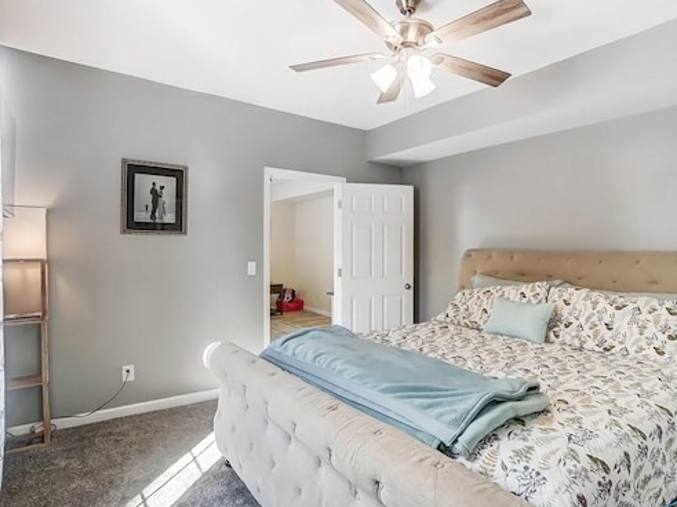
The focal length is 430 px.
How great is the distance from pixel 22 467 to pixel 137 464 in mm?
623

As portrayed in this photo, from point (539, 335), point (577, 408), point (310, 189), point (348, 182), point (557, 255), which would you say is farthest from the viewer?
point (310, 189)

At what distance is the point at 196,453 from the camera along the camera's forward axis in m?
2.65

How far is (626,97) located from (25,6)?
3389 millimetres

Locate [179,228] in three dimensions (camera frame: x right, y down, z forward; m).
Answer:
(-1.24, -0.20, 3.49)

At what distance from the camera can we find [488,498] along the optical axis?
3.17 feet

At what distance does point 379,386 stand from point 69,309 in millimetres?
2485

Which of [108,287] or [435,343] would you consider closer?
[435,343]

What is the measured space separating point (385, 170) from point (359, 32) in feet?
7.38

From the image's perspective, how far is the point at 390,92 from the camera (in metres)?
2.36

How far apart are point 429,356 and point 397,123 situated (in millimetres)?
2506

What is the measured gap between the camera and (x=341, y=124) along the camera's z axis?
4.28 m

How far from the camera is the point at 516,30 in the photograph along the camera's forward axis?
2.36 meters

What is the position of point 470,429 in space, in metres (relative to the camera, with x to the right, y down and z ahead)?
(0.42, 0.55, 1.30)

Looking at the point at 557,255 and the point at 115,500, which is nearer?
the point at 115,500

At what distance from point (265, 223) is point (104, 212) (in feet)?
3.99

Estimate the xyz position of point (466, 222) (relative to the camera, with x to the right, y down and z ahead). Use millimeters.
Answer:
(1250, -298, 4062)

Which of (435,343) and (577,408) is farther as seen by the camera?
(435,343)

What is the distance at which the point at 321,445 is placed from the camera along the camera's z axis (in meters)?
1.42

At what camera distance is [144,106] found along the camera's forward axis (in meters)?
3.35

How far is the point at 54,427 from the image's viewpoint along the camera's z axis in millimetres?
3024

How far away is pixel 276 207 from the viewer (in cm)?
899

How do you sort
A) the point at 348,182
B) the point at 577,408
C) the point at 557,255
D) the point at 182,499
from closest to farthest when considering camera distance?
the point at 577,408, the point at 182,499, the point at 557,255, the point at 348,182
